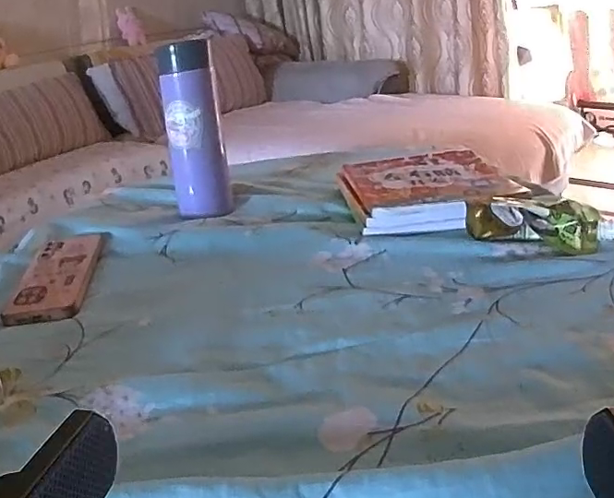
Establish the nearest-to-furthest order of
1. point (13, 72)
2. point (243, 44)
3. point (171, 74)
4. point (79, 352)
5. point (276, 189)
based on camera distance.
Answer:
point (79, 352) → point (171, 74) → point (276, 189) → point (13, 72) → point (243, 44)

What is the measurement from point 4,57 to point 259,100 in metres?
1.11

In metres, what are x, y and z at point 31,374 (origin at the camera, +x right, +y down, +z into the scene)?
(-0.188, 0.085, 0.351)

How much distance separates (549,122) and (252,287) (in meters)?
1.57

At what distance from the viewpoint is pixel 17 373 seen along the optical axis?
1.159 ft

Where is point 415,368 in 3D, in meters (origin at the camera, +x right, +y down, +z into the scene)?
(0.062, 0.069, 0.322)

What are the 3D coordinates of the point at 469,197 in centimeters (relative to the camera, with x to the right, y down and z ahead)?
(15.0, -4.8, 51.4)

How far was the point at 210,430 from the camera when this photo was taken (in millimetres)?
286

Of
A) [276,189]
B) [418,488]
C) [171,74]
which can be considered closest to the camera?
[418,488]

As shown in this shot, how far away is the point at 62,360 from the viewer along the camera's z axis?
36.6 cm

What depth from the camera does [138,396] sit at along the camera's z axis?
1.049ft

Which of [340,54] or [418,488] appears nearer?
[418,488]

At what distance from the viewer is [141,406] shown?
0.31 m

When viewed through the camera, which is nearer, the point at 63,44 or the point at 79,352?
the point at 79,352

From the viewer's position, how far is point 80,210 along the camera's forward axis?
2.296ft

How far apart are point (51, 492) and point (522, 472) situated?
20.0cm

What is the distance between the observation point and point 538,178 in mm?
1589

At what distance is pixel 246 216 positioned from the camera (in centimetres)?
60.5

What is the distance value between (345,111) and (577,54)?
214.7cm

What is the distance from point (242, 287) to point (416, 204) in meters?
0.17

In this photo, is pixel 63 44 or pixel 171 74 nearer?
pixel 171 74

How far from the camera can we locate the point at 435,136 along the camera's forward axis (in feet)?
4.74

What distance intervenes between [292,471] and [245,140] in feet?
5.25
